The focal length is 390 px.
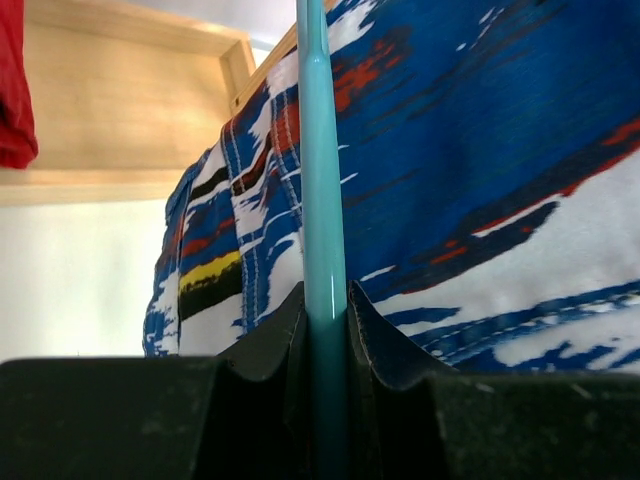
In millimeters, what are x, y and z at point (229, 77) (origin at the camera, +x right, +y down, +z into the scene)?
(-143, -243, 579)

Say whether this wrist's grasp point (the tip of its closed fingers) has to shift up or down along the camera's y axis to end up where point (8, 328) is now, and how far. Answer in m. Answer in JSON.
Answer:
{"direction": "down", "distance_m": 0.062}

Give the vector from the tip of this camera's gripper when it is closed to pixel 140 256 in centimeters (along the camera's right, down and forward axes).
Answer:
(-21.2, -0.1, 29.4)

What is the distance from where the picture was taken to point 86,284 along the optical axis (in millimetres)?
403

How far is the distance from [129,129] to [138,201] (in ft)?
0.306

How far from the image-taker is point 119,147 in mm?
463

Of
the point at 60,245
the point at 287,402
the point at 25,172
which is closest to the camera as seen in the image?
the point at 287,402

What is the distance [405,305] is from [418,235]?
0.025m

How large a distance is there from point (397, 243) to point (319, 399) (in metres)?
0.063

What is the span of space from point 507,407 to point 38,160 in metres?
0.503

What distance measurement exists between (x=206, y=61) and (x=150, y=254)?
0.307m

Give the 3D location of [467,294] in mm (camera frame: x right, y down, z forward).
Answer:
(46, 18, 127)

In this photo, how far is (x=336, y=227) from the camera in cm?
11.2

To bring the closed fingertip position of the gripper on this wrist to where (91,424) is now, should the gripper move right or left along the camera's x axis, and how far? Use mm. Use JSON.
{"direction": "left", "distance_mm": 20}

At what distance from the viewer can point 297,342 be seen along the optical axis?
0.298ft

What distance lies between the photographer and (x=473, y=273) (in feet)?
0.418

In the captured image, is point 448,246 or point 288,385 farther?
point 448,246

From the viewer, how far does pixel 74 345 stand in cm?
38.1

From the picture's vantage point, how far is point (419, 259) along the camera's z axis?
0.136 meters

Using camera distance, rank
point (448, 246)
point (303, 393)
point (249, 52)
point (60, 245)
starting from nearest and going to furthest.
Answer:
point (303, 393)
point (448, 246)
point (60, 245)
point (249, 52)

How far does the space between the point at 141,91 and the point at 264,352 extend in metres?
0.522

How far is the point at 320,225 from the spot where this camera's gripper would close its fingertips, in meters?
0.044

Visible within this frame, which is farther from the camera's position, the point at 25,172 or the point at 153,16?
the point at 153,16

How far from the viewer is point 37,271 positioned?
38.2cm

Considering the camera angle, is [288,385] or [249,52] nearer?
[288,385]

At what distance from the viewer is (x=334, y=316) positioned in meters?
0.106

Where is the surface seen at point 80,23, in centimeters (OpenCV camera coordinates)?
(-29.6, -26.2, 46.6)
